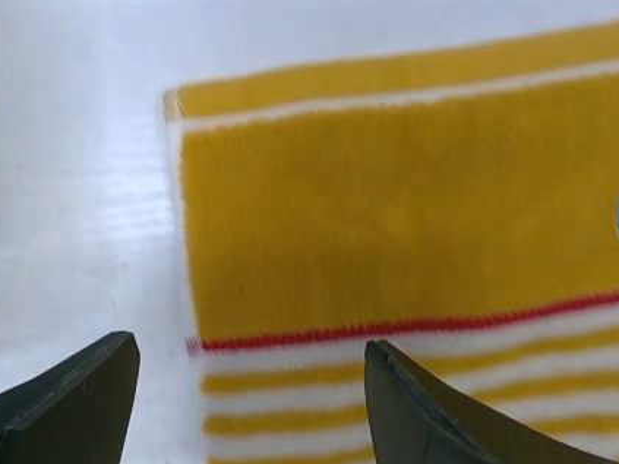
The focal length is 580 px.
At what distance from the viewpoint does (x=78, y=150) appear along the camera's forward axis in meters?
0.202

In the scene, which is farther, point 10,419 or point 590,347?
point 590,347

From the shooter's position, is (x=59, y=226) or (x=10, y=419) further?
(x=59, y=226)

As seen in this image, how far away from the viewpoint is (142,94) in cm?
20.2

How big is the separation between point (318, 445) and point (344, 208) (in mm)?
89

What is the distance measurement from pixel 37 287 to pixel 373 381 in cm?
13.4

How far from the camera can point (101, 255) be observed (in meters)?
0.203

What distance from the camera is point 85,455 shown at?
10.5cm

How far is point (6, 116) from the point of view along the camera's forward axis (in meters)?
0.200

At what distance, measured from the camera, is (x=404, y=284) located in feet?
0.685

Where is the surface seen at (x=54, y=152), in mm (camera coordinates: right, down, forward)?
(-91, -28, 201)

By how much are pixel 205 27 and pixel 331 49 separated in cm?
4.4

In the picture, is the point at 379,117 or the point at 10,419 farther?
the point at 379,117

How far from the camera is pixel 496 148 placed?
0.208 metres

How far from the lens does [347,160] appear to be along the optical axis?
20.6 centimetres

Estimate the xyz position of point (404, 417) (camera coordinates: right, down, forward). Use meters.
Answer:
(0.017, 0.034, 0.104)

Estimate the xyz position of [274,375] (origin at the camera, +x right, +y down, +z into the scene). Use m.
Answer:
(-0.013, 0.053, 0.208)

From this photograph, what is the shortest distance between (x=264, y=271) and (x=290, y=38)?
0.081 metres

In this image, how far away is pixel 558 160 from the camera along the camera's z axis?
20.9 centimetres

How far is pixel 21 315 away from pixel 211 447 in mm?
86

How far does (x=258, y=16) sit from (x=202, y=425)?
0.484ft
